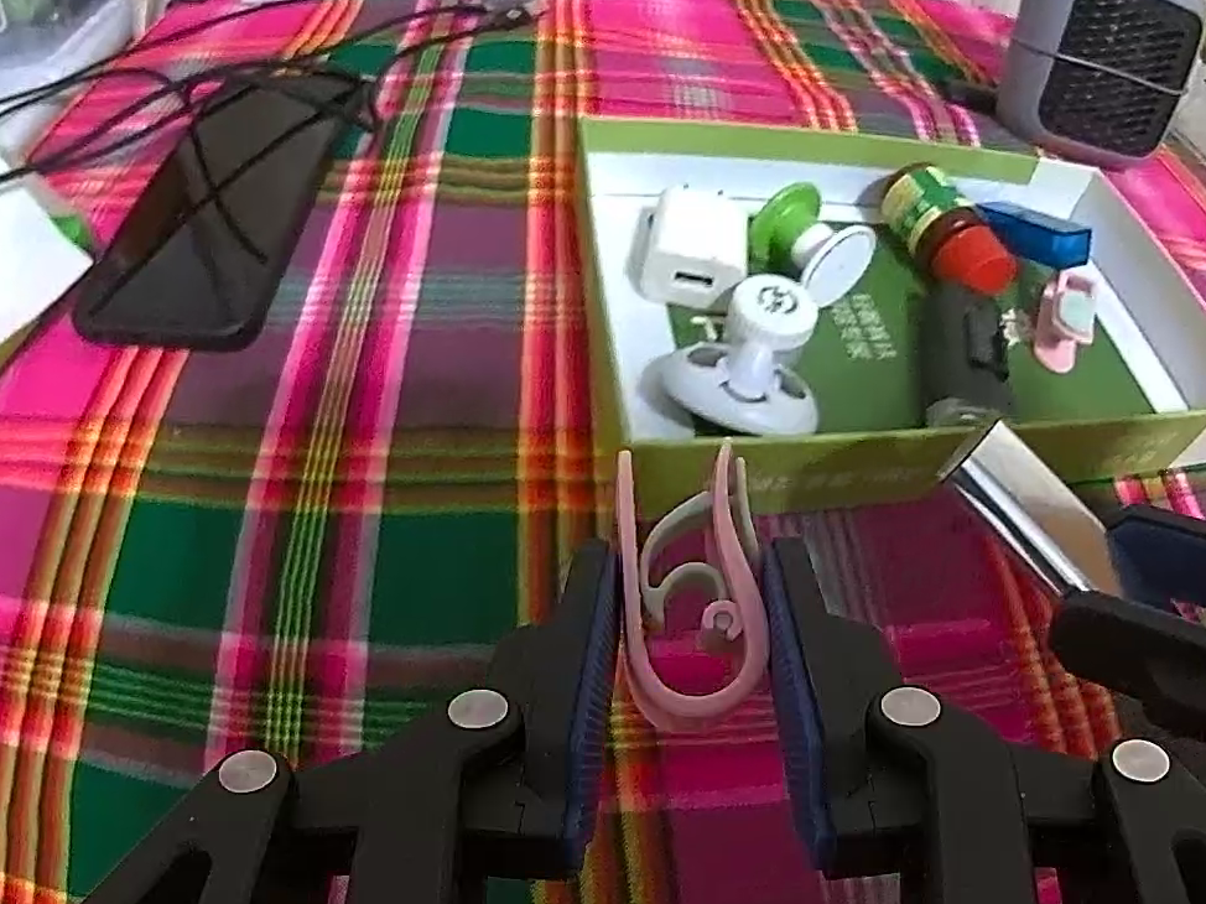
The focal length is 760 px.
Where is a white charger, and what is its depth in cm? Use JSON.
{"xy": [687, 261], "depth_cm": 24.0}
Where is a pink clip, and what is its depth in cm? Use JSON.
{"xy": [685, 614], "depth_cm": 12.3}
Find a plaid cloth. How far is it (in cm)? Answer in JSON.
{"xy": [289, 515], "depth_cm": 17.9}
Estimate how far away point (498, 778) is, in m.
0.07
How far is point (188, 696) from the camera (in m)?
0.14
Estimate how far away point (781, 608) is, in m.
0.10
